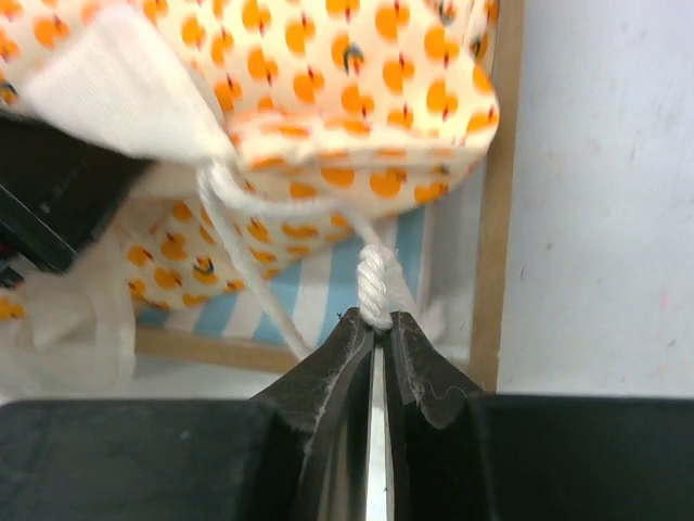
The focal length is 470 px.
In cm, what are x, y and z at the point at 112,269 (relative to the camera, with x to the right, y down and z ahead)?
(-12.3, 0.5, 25.8)

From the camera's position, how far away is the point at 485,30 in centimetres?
21.8

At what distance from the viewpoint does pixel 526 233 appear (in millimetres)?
348

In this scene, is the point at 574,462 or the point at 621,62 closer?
the point at 574,462

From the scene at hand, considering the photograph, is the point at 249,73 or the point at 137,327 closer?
the point at 249,73

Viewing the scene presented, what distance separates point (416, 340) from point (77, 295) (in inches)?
8.05

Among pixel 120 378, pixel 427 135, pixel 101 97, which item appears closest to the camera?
pixel 101 97

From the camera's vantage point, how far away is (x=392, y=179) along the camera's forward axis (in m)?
0.200

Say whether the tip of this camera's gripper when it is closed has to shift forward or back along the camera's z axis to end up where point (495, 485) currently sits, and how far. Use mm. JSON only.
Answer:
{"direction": "back", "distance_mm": 117}

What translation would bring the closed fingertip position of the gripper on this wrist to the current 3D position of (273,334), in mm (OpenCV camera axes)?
(-52, 25, 130)

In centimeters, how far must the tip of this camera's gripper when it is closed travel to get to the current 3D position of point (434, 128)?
9.8

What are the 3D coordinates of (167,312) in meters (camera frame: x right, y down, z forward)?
(-0.107, 0.031, 0.292)

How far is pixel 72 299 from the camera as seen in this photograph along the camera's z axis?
0.247 metres

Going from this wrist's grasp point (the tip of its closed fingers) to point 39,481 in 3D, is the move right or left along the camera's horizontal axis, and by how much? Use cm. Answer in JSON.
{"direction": "left", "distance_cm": 3.0}

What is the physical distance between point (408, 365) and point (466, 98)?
14.4 centimetres

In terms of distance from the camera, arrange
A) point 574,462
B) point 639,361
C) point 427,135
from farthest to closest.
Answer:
point 639,361 > point 427,135 > point 574,462

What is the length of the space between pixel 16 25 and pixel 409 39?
0.214m

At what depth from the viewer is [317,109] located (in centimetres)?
22.0

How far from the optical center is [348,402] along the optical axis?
8.6cm

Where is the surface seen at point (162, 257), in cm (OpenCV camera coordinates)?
(-10.3, -0.2, 27.4)

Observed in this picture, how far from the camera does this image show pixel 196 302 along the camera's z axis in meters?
0.293

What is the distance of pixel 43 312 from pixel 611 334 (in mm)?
348

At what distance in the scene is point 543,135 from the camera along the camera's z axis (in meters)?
0.361

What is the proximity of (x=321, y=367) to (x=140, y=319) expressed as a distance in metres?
0.225

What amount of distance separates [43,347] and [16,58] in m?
0.154

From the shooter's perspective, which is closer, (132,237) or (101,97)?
(101,97)

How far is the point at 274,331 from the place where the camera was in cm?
27.9
